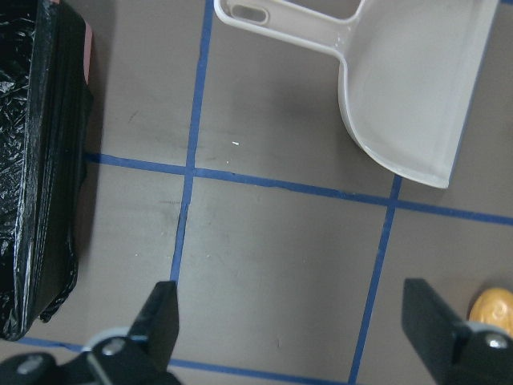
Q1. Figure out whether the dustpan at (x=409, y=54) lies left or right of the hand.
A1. right

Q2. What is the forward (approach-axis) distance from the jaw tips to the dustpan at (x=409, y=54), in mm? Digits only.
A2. 286

